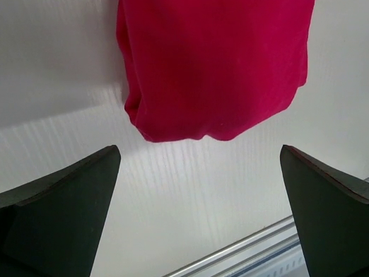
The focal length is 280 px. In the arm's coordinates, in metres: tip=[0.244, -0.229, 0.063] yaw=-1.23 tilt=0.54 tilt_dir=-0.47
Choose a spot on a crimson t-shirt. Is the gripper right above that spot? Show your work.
Crimson t-shirt: at (215, 37)
Where the gripper would land: (193, 142)
Error right in the picture ≈ 0.012 m
Error up in the picture ≈ 0.057 m
Picture right, in the arm's axes = (cos(yaw), sin(yaw)) = (cos(-1.23), sin(-1.23)) = (0.334, -0.942)
Picture up, in the arm's axes = (-sin(yaw), cos(yaw)) = (0.942, 0.334)
Move = error right × picture right + error up × picture up = 0.012 × (0.334, -0.942) + 0.057 × (0.942, 0.334) = (0.058, 0.008) m
Goal = tip + move = (0.244, -0.229) + (0.058, 0.008) = (0.302, -0.221) m
Distance to move = √(0.058² + 0.008²) = 0.059 m
Lined up (within 0.02 m)? 0.059 ≥ 0.02, so no
